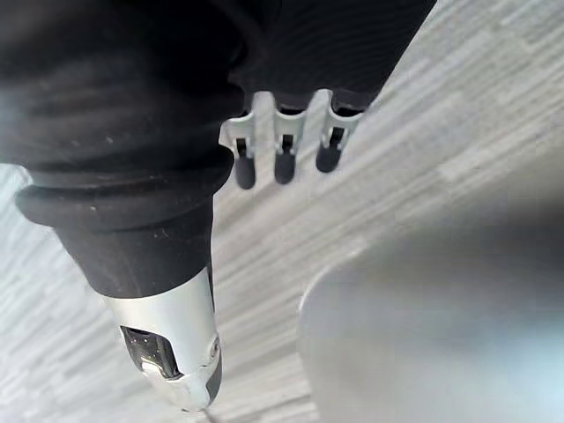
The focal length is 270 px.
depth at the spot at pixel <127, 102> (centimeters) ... 4.2
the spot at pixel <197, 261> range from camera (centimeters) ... 6.9
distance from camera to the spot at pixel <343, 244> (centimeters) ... 55.3
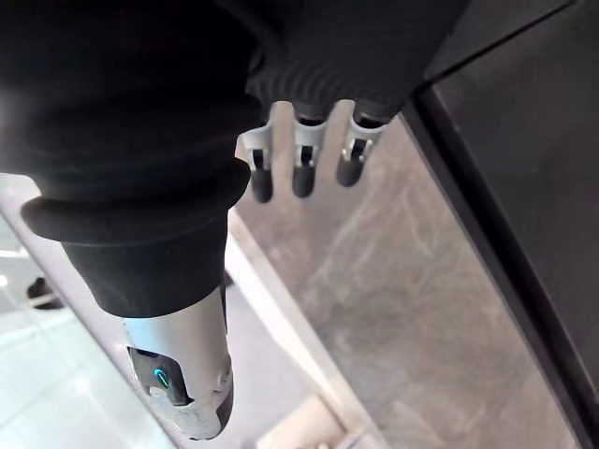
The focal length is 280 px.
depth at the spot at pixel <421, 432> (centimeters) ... 21.3
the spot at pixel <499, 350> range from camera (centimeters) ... 23.3
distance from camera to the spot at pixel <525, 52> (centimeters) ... 27.7
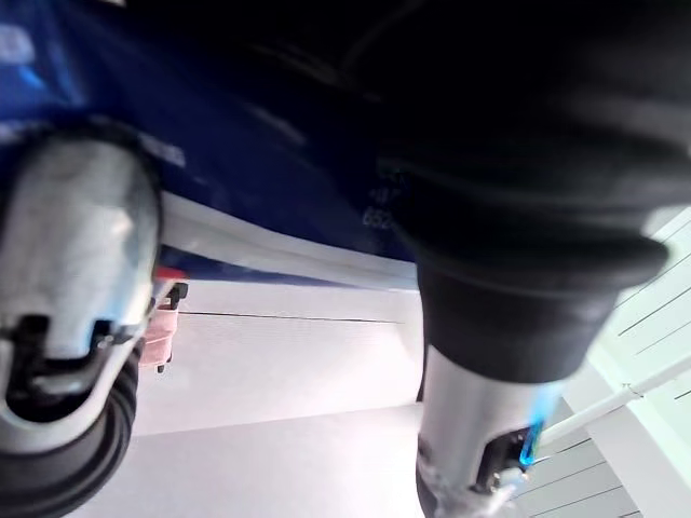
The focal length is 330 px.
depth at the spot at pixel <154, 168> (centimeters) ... 7.3
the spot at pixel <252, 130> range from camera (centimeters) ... 6.9
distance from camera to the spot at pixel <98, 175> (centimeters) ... 6.0
